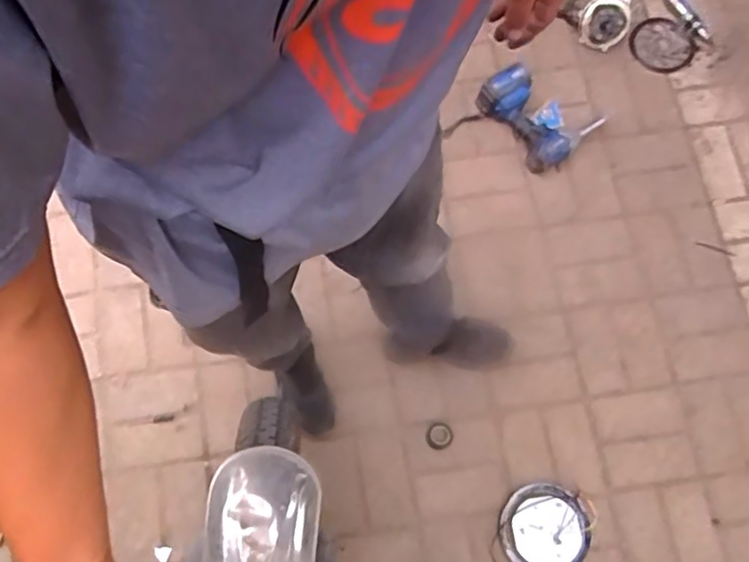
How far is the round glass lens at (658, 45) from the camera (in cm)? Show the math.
Edge pixels: (628, 45), (697, 45)
True size: about 16.9 cm
Apparent size = 697 - 628 = 69 px
Focal length: about 610 px
Distance = focal length * true size / apparent size = 610 * 16.9 / 69 = 149.4 cm
